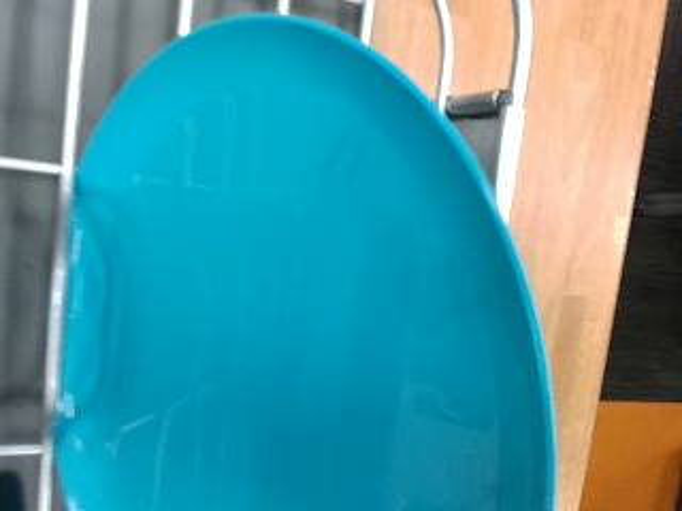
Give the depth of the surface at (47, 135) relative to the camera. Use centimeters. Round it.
22 cm
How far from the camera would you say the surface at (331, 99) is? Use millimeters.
142 mm
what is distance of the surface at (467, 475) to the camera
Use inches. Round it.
5 in
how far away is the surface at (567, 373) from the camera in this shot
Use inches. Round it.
14 in
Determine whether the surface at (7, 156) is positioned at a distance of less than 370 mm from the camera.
Yes
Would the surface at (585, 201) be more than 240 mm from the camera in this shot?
Yes
